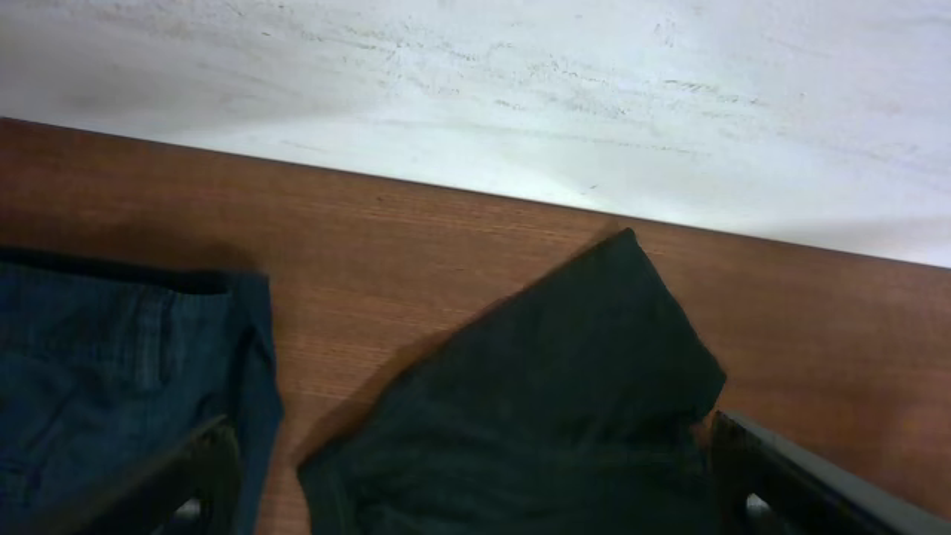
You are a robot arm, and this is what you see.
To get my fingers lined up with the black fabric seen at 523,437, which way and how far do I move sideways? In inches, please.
1.2 in right
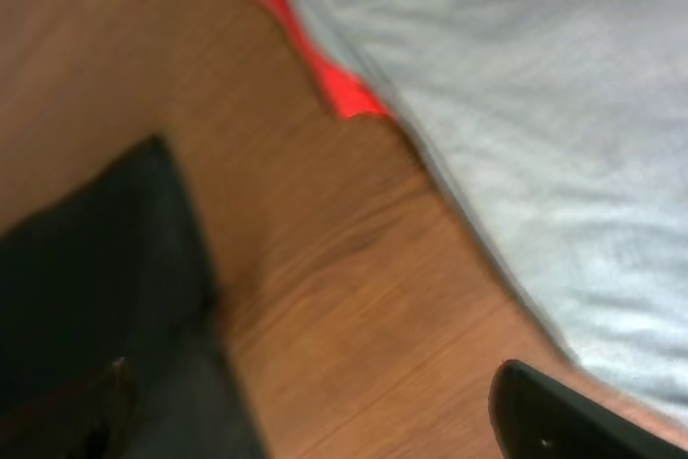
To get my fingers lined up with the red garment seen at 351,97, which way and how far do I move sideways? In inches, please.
0.9 in right
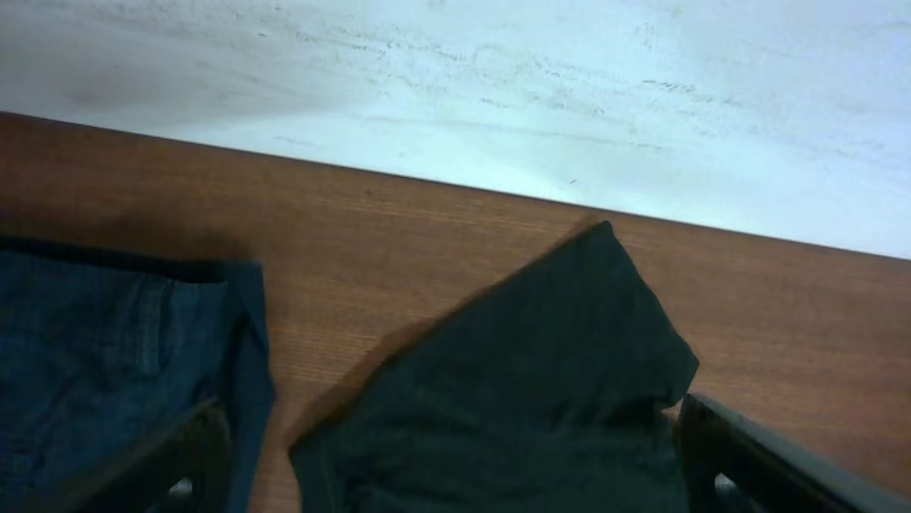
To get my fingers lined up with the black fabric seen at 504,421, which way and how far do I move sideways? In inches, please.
1.3 in right
